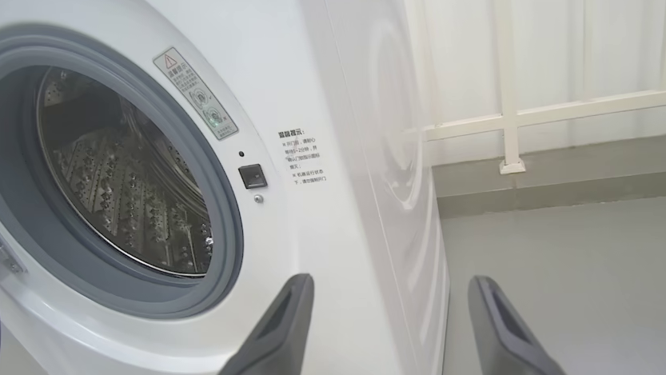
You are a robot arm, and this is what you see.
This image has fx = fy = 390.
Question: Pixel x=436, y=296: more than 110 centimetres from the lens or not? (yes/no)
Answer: no

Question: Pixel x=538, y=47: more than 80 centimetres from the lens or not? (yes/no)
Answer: yes

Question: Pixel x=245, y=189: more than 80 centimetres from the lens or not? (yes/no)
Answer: no

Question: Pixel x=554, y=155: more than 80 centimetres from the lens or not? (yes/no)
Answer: yes

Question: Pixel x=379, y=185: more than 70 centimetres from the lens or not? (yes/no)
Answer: no

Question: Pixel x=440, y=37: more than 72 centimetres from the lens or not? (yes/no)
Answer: yes

